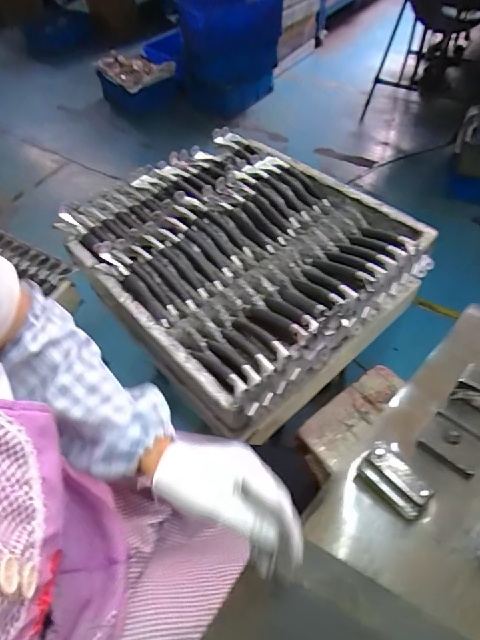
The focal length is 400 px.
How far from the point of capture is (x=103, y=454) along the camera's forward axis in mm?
357

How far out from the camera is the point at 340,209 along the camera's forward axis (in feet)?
2.919

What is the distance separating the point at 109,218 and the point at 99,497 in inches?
23.74

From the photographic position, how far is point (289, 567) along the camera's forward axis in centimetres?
30.9

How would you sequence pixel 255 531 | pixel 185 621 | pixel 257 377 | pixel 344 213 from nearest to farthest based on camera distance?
pixel 255 531
pixel 185 621
pixel 257 377
pixel 344 213

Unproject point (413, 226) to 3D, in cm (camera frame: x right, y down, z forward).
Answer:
(35.1, -19.0, 82.0)

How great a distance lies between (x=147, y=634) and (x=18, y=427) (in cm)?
29.8

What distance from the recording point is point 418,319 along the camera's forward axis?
1.521 metres

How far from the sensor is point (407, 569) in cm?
40.6

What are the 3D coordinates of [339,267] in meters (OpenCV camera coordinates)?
(0.188, -0.101, 0.769)

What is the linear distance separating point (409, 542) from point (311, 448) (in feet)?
1.555

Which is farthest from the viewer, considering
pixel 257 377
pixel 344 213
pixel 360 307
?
pixel 344 213

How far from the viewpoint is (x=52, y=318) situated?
0.443 metres

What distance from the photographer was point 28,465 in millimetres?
290

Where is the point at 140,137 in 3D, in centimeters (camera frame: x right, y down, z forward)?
(-62.6, -114.9, 253.9)

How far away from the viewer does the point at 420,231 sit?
80.8cm

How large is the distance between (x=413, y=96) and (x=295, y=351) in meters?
2.353

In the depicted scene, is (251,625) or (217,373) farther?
(217,373)

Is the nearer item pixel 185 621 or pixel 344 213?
pixel 185 621

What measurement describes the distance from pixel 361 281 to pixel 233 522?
0.517 meters

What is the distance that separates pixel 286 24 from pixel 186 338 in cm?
224.5

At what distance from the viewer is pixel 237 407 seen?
1.934 feet

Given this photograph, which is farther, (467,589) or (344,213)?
(344,213)
